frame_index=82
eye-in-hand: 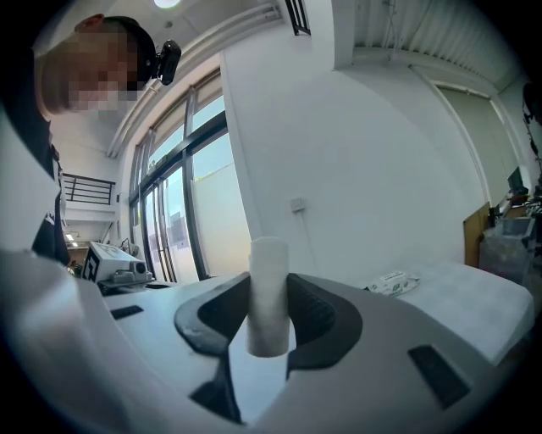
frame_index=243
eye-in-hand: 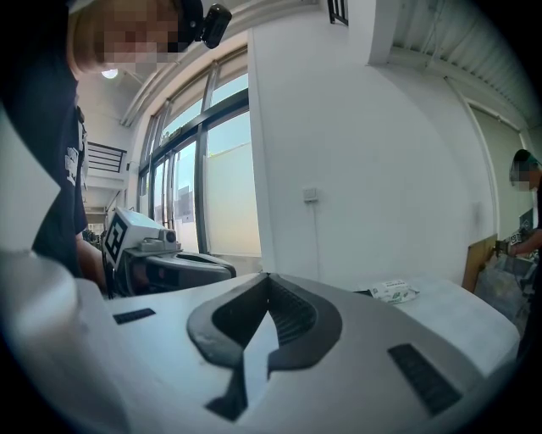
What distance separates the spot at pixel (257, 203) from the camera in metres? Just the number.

0.9

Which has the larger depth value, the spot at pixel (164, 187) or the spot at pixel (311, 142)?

spot at pixel (164, 187)

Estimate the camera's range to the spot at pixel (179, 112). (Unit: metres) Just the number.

1.9

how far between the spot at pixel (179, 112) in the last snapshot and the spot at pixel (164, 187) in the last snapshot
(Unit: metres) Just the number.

1.7

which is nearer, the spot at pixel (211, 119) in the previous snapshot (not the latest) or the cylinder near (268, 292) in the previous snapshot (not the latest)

cylinder near (268, 292) in the previous snapshot (not the latest)

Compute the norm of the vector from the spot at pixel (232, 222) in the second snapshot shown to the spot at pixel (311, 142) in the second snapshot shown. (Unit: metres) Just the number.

1.1

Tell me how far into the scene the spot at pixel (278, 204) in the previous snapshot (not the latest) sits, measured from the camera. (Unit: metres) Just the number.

0.9

